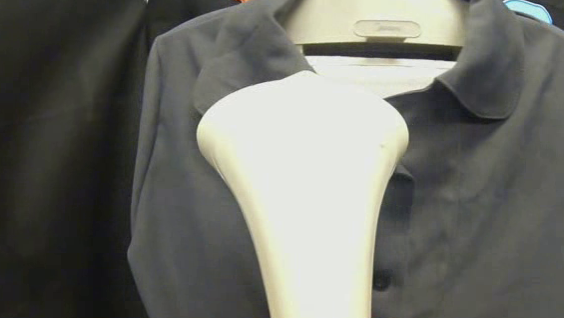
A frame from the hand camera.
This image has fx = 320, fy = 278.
depth of the shirt located at column 476, row 220: 19 centimeters.
depth gap the point at column 167, row 231 vs the garment steamer located at column 311, row 220: 12 centimeters.
sensor-to-point at column 408, row 39 distance: 21 centimeters.
Distance (the shirt located at column 476, row 220, the garment steamer located at column 311, row 220): 15 centimeters.
est. distance the point at column 456, row 127 to the point at column 463, row 166: 3 centimeters.
depth of the point at column 540, row 265: 18 centimeters.
dist the point at column 408, row 39 to the point at column 540, row 265: 23 centimeters.
